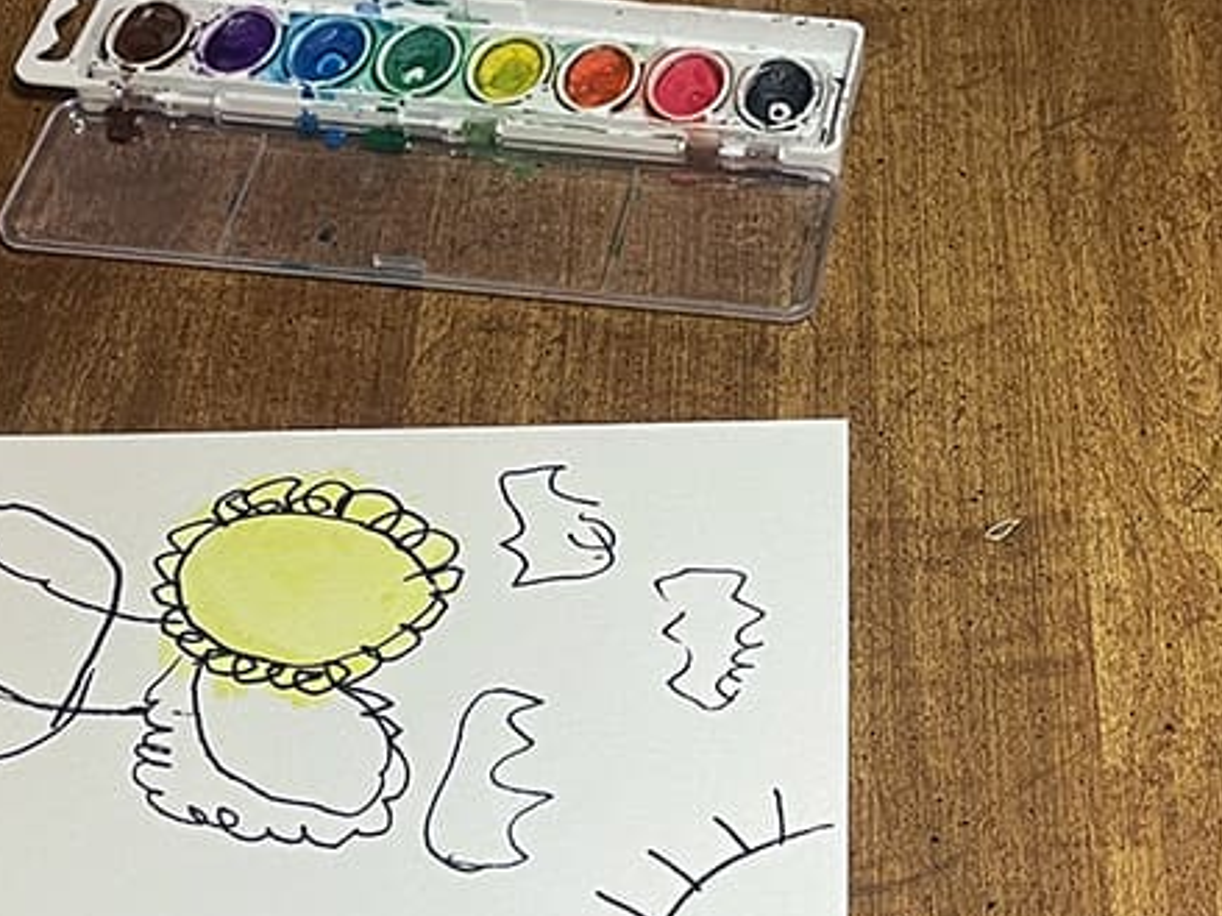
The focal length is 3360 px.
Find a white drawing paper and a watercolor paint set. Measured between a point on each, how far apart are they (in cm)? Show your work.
White drawing paper: at (235, 772), depth ≈ 77.9 cm
Watercolor paint set: at (435, 132), depth ≈ 90.5 cm
Offset across the image ≈ 16.0 cm
Depth offset = 90.5 - 77.9 = 12.6 cm
Distance = √(offset across the image² + depth offset²) = √(16.0² + 12.6²) = 20.4 cm
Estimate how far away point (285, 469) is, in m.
0.834
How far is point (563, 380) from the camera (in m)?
0.855
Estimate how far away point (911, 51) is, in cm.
93.8
